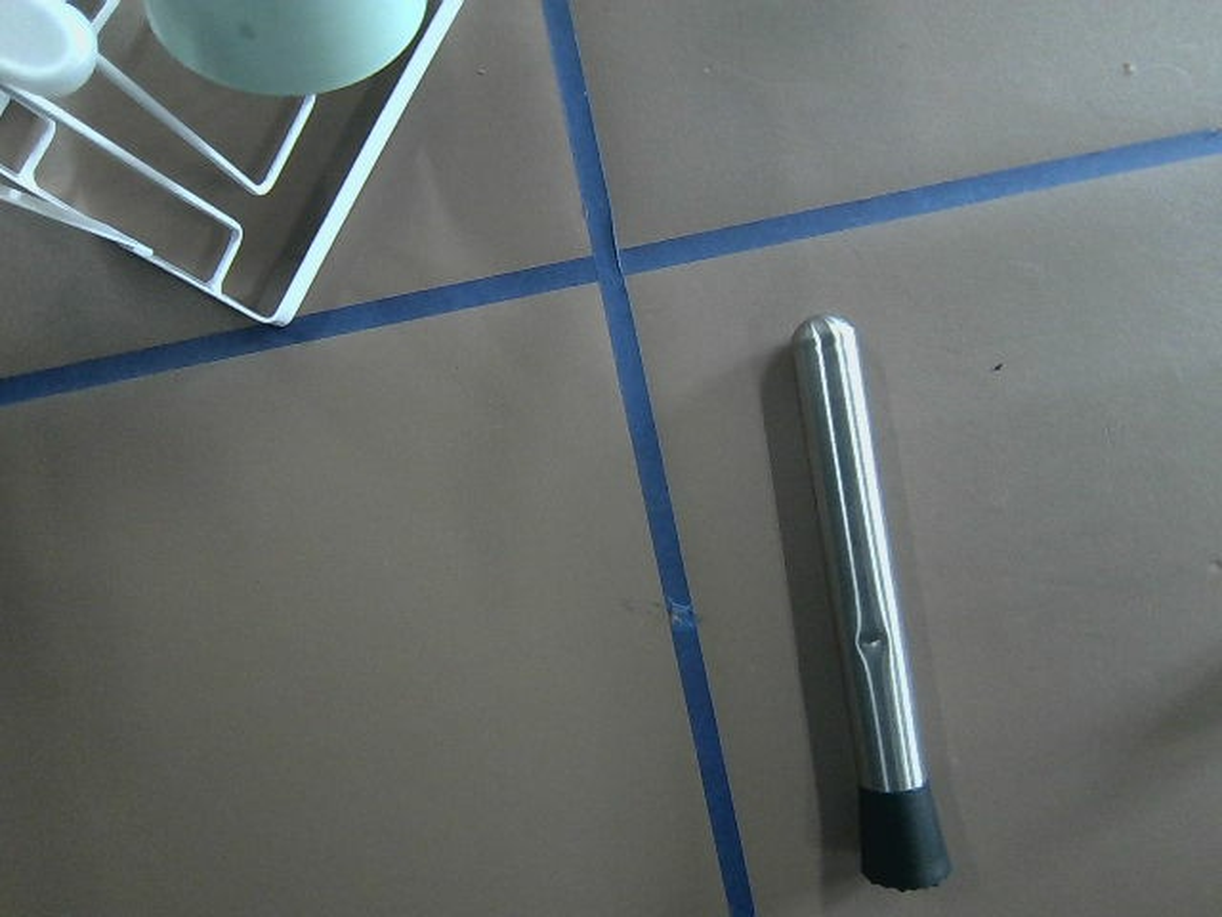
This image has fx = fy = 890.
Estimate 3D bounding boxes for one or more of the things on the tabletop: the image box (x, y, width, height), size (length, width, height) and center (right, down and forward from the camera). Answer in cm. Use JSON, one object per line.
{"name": "silver metal muddler", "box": [792, 317, 159, 573], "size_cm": [20.5, 2.8, 2.6], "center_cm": [9.0, 5.2, 32.6]}

